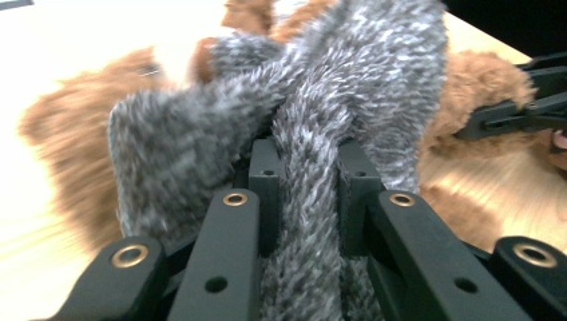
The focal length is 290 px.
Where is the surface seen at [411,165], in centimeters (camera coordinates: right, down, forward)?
(5.1, 0.2, 11.5)

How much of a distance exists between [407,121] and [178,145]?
8.0cm

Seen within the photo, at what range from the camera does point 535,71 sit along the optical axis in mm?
219

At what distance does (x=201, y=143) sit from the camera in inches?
3.63

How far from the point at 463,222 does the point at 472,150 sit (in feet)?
0.19

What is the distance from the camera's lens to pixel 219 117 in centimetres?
9.1

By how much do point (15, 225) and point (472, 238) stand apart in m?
0.31

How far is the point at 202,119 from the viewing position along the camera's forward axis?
9.0 centimetres

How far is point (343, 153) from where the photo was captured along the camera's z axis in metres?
0.09

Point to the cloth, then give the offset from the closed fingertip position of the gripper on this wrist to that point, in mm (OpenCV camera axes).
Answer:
(308, 201), offset (2, 16, -24)

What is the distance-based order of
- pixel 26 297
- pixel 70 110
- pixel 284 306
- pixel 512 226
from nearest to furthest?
pixel 284 306 < pixel 70 110 < pixel 26 297 < pixel 512 226

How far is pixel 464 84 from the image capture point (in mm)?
193

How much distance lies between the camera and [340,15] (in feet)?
0.33

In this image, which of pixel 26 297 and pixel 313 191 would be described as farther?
pixel 26 297

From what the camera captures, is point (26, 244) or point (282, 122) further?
point (26, 244)

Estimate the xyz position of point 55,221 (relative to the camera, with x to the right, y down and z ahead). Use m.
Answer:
(-0.148, 0.039, 0.187)

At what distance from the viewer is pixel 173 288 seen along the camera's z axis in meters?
0.06

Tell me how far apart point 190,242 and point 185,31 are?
0.31 meters
